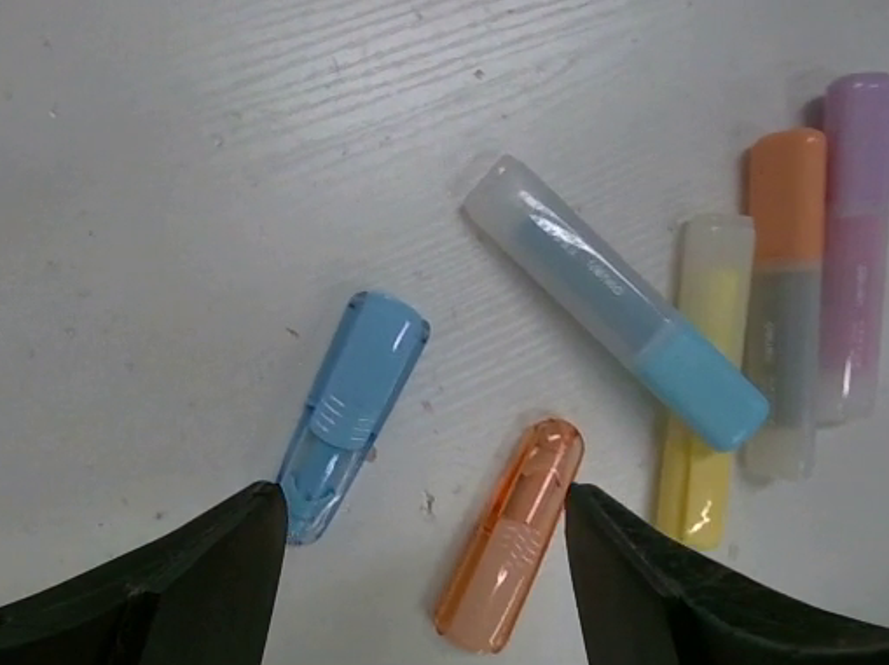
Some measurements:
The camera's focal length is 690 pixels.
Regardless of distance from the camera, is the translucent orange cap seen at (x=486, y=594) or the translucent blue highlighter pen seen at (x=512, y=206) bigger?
The translucent blue highlighter pen.
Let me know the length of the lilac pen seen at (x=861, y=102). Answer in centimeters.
11.7 cm.
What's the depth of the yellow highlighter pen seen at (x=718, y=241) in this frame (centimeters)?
22.9 cm.
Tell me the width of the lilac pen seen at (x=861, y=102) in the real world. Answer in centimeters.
2.1 cm.
